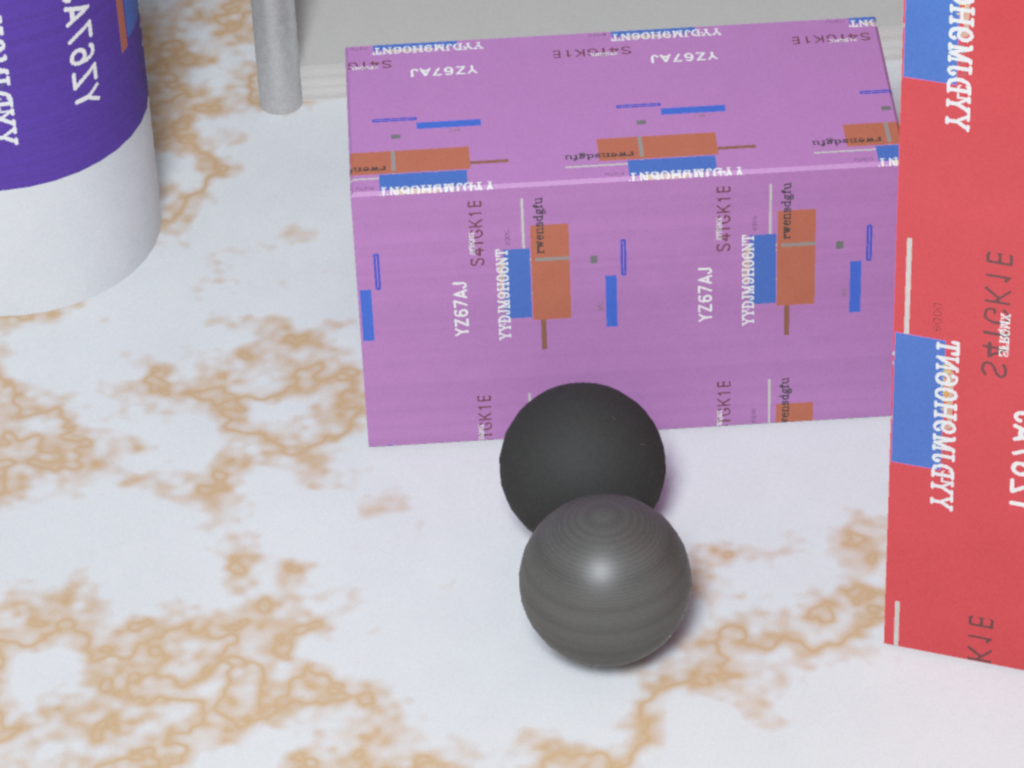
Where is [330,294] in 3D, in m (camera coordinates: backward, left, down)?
(-1.058, 0.047, -0.023)

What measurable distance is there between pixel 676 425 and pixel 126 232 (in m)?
0.158

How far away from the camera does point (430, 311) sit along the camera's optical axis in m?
0.983

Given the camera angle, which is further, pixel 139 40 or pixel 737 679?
pixel 139 40

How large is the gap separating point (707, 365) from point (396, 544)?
0.089 metres

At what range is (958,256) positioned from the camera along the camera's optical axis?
0.870 metres

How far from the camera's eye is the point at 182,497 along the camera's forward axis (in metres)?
0.996

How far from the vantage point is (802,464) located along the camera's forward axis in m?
0.998

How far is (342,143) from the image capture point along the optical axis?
1112 millimetres

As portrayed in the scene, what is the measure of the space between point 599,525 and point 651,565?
1.5 centimetres

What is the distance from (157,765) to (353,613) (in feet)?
0.216

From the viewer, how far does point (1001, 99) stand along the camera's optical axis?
84.1 centimetres

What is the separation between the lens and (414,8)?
1.141 metres

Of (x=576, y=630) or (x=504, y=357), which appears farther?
(x=504, y=357)

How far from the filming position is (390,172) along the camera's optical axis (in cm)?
96.6

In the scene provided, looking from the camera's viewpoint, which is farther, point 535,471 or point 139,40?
point 139,40

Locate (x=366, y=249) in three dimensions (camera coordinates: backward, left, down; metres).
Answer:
(-0.970, 0.035, -0.032)

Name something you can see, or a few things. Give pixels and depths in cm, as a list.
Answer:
- box (625, 225): 97.0 cm
